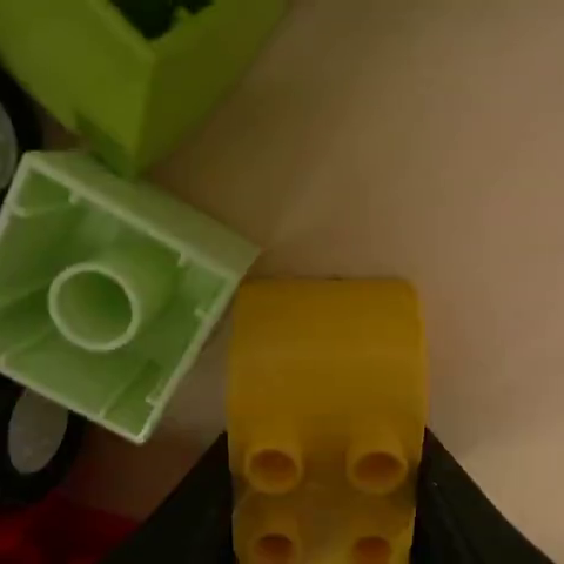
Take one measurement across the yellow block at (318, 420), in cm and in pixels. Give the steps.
Physical span ~ 3.0 cm
Endpoints: (227, 420), (425, 420)
Apparent span = 425 - 227 = 198 px
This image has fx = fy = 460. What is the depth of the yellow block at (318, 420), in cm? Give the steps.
Depth = focal length * physical span / apparent span = 460 * 3.0 / 198 = 7.0 cm
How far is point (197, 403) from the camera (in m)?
0.093
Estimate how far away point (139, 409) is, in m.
0.071
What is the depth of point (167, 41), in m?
0.051
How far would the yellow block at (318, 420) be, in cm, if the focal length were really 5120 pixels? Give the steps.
Depth = focal length * physical span / apparent span = 5120 * 3.0 / 198 = 77.6 cm
